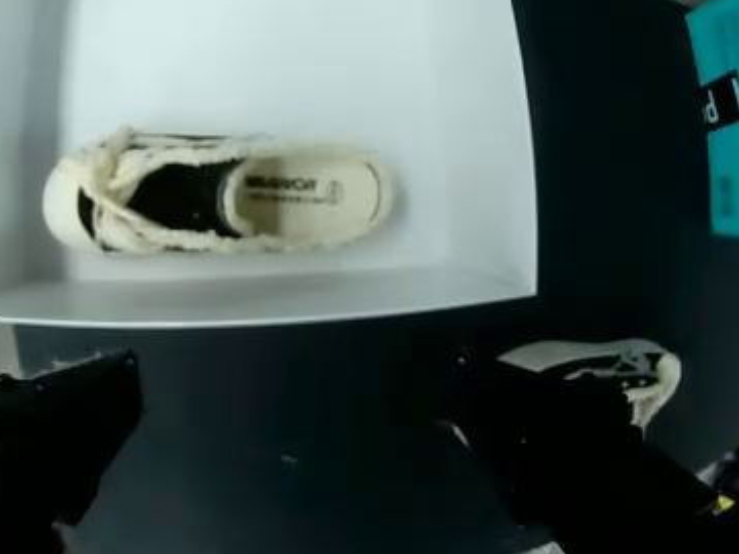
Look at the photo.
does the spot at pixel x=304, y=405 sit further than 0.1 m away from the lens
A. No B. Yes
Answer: B
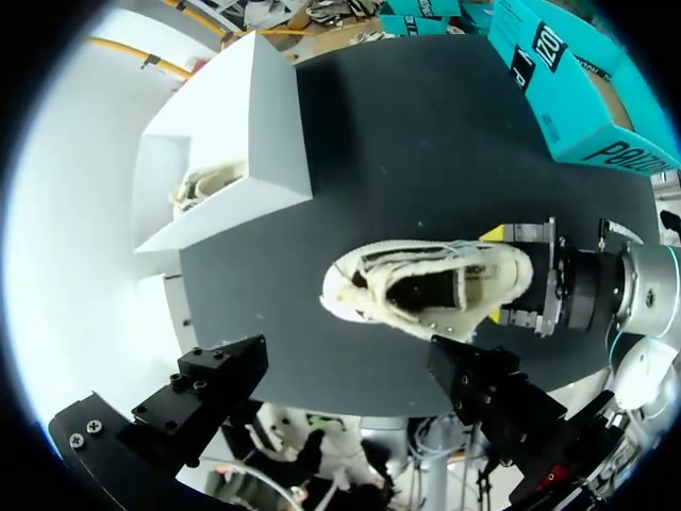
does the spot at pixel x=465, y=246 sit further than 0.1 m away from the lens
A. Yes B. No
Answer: A
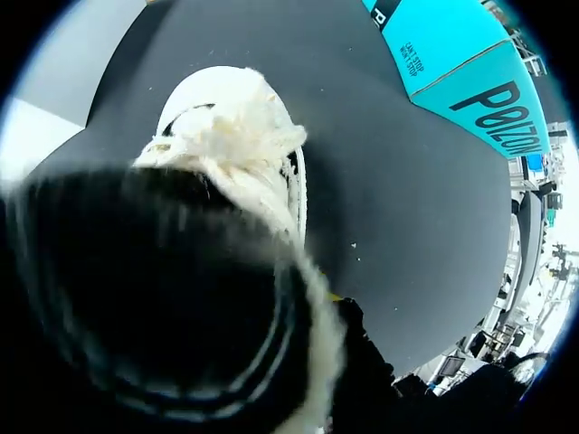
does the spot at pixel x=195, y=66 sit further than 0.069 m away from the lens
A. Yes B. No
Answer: A
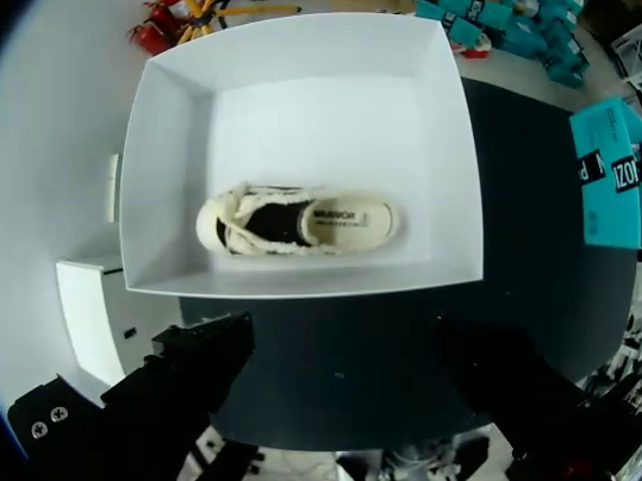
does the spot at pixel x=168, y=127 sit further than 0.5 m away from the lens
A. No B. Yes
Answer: A
